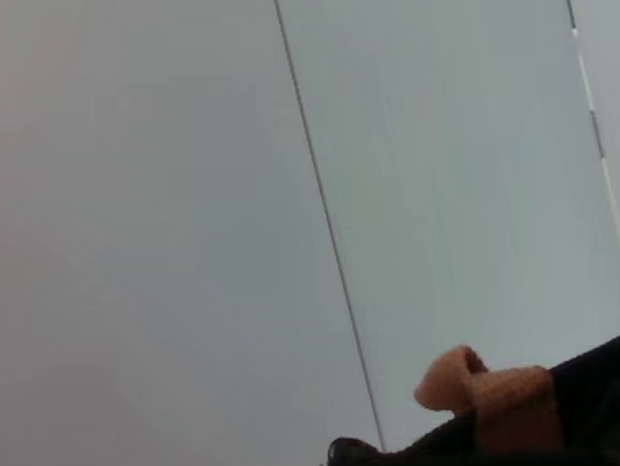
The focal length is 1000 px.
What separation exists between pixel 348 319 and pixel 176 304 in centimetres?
14.5

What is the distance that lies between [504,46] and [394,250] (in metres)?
0.251

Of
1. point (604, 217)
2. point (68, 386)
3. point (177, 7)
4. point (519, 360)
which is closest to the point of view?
point (68, 386)

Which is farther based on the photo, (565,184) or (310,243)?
(565,184)

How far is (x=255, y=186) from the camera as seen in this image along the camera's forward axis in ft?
1.923

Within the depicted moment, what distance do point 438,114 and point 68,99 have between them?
1.102ft

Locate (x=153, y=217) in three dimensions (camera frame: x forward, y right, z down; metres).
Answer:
(0.525, -0.082, -0.008)

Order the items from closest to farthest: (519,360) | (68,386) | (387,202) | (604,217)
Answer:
(68,386) < (387,202) < (519,360) < (604,217)

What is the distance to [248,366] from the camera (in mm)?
565

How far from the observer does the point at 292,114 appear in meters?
0.620

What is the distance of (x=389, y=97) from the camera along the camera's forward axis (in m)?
0.702

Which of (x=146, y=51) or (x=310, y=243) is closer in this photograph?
(x=146, y=51)

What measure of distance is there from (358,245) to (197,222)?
0.143 m

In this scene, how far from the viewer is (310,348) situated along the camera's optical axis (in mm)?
607

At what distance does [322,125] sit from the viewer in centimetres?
64.2

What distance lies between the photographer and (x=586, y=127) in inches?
36.96

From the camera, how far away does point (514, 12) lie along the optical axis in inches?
33.69

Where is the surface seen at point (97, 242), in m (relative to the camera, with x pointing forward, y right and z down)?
(0.495, -0.105, 0.004)

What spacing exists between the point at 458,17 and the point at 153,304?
39.2cm

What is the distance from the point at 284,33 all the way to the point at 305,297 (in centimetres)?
16.6

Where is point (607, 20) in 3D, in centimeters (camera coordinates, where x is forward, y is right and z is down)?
(92.0, 27.6, -19.7)

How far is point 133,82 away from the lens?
1.720 feet

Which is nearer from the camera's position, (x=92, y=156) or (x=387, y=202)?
(x=92, y=156)
